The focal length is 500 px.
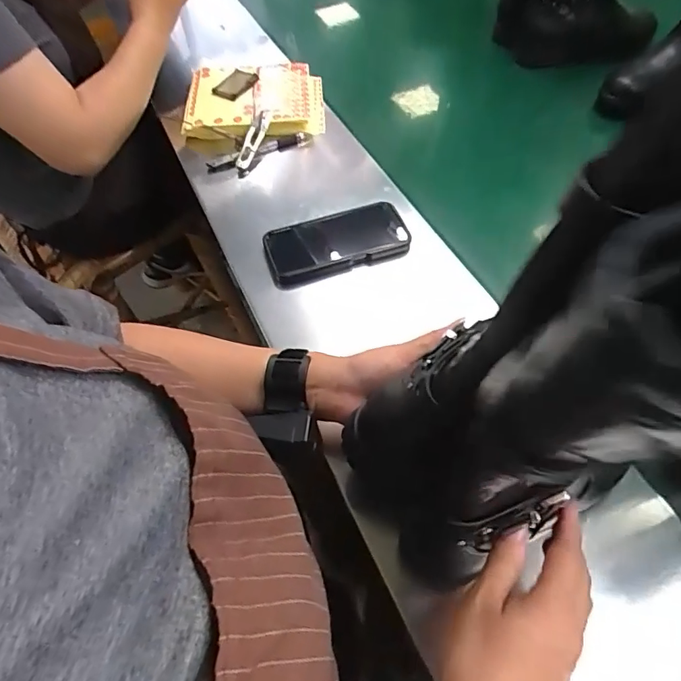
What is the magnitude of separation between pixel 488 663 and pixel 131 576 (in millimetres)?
185

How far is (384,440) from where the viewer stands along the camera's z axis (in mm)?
368

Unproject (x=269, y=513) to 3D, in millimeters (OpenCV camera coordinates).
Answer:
(-39, 95, 274)

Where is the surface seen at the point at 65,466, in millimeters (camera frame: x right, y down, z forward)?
(-111, 51, 201)

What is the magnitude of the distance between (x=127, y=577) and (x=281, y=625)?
0.07 meters

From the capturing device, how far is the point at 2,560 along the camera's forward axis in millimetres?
160

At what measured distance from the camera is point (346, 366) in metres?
0.42

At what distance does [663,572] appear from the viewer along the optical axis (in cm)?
57.8

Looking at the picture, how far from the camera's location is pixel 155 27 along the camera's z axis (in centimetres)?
70.6

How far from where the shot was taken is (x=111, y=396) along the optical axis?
252 millimetres

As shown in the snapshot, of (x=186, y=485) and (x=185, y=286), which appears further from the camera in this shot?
(x=185, y=286)

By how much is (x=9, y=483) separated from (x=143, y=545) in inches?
2.21

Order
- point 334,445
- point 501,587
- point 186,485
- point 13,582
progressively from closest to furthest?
point 13,582 → point 186,485 → point 501,587 → point 334,445

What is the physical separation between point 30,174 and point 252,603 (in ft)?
2.21

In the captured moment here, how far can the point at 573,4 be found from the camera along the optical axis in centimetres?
79.5

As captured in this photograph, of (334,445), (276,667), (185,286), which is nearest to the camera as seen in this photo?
(276,667)

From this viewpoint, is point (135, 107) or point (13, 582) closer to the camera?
point (13, 582)

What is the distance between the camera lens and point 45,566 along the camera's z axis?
0.17 m

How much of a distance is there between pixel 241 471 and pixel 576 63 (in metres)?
0.93

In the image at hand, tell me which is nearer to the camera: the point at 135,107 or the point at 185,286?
the point at 135,107

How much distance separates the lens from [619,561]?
23.49 inches

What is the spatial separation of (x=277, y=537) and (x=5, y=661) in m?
0.13

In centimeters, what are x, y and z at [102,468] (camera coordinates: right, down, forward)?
(-10.2, 5.5, 21.3)
